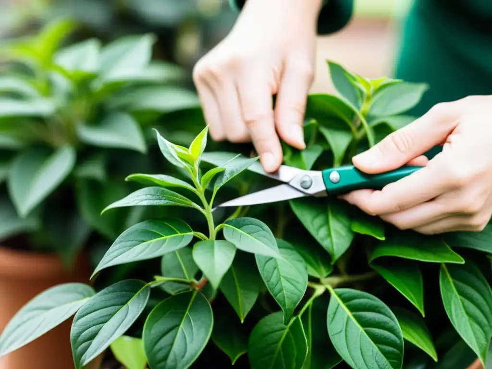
[INFO] shallower of the plant stem at pixel (346, 279) and the green leaf at pixel (146, 241): green leaf
[INFO] length estimate for the green leaf at pixel (146, 241) (meters): 0.06
[INFO] the scissors blade at pixel (266, 196) max extent (meters): 0.07
[INFO] distance the scissors blade at pixel (266, 196) to the plant stem at pixel (346, 279) (meters): 0.08
